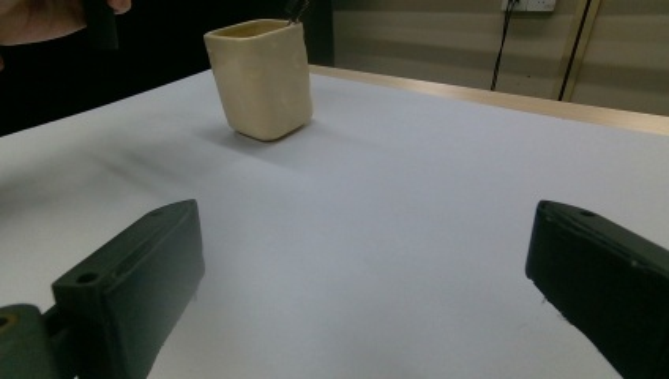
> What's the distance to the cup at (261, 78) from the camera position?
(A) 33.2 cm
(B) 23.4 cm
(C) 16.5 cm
A
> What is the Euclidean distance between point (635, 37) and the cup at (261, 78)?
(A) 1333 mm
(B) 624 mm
A
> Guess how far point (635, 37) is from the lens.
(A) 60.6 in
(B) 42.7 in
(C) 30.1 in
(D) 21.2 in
B
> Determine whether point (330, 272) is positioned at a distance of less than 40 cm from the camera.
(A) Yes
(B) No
A
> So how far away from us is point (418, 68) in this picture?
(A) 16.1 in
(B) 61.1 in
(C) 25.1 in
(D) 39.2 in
B
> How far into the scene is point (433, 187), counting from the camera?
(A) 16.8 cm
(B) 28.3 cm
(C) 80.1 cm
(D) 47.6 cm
B
